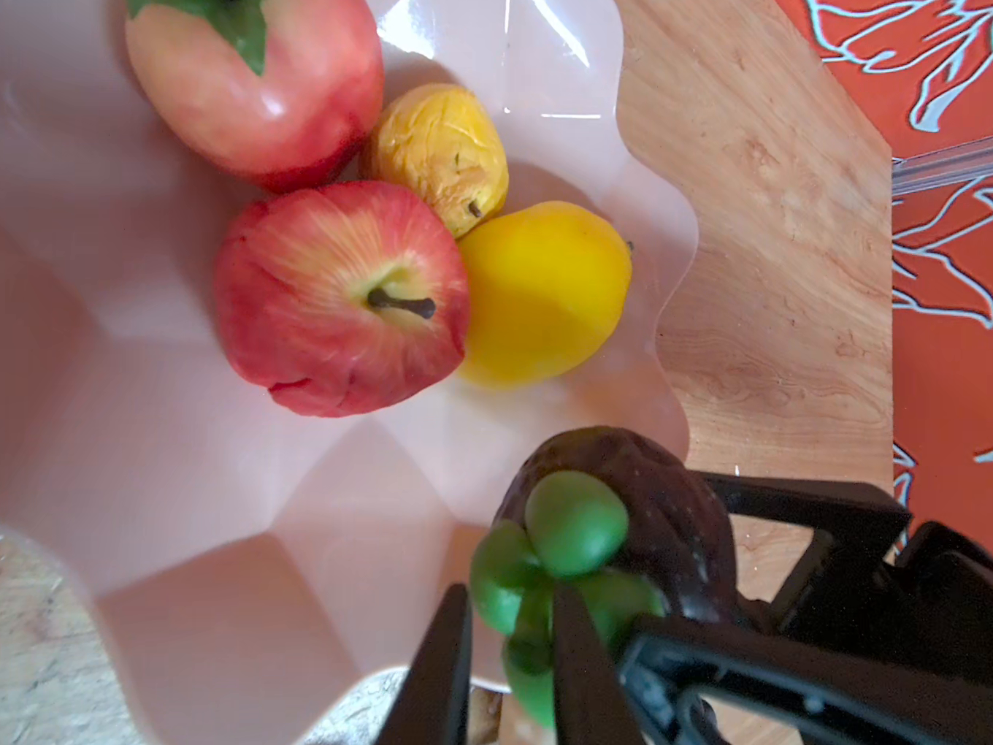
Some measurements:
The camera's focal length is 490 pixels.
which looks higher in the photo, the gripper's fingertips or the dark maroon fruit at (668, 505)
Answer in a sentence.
The dark maroon fruit at (668, 505) is higher in the photo.
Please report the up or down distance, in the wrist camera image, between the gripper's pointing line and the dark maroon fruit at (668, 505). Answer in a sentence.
Go 0.5 cm up.
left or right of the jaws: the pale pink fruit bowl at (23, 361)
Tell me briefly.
The pale pink fruit bowl? left.
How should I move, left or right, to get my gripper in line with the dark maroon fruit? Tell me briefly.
Right for the dark maroon fruit.
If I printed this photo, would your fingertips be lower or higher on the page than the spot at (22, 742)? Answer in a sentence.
The fingertips are higher in the photo.
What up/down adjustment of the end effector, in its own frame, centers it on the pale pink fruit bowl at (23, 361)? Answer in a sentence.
Move 3.5 cm up.
